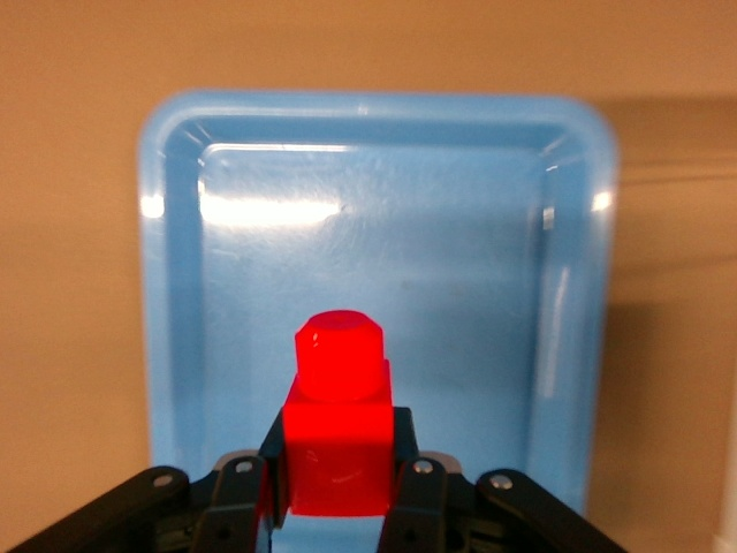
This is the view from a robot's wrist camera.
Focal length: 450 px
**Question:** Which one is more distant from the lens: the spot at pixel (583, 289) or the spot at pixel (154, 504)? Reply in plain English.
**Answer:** The spot at pixel (583, 289), it's more distant.

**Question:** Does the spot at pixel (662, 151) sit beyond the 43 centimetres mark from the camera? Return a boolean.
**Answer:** False

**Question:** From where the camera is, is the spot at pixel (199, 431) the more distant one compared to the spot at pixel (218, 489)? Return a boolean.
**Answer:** True

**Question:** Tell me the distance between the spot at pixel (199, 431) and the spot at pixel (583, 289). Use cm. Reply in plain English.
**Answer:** 25.5 centimetres or so.

